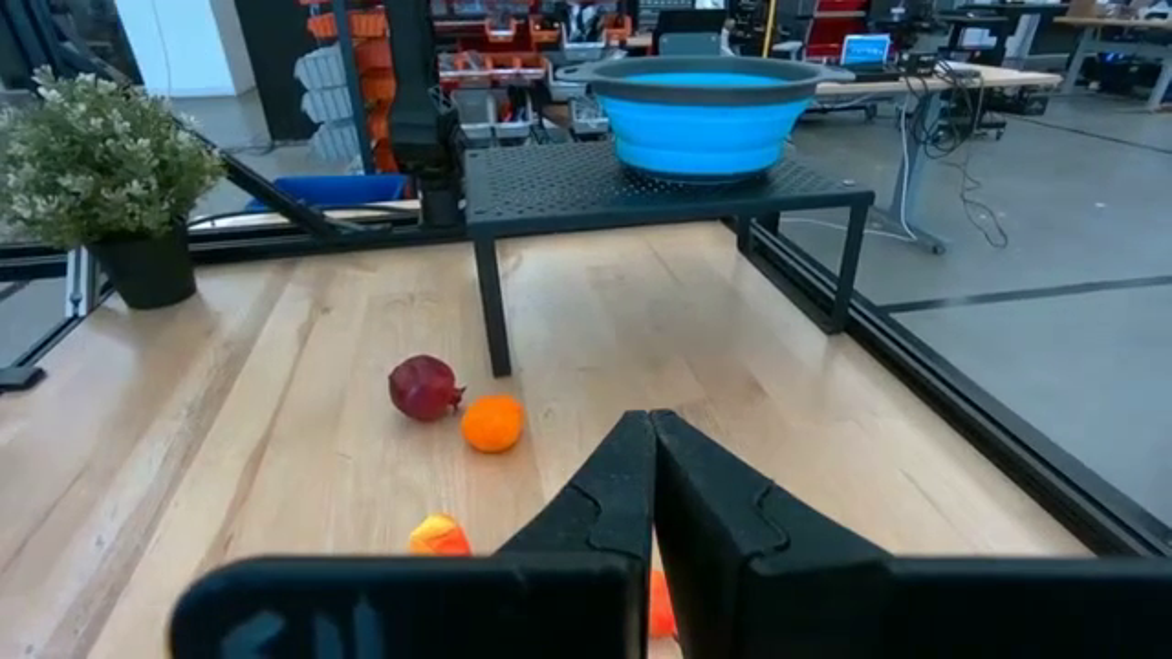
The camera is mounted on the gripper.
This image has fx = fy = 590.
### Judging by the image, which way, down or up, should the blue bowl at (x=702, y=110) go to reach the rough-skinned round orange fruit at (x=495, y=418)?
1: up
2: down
2

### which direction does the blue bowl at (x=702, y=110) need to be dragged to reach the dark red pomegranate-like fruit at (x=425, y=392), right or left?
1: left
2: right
1

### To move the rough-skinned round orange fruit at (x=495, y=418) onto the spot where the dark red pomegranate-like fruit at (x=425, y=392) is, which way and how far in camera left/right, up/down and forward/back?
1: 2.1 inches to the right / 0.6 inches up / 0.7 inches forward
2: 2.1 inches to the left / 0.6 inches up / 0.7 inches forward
2

